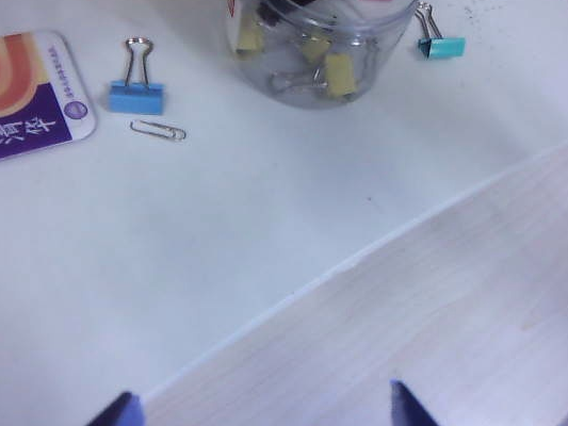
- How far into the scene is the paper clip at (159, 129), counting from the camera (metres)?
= 0.258
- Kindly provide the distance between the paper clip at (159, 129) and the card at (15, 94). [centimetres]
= 6.9
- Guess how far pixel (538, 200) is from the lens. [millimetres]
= 362
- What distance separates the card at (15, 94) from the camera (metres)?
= 0.246
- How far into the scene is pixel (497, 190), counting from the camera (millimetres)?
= 358
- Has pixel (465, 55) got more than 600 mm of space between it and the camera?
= No
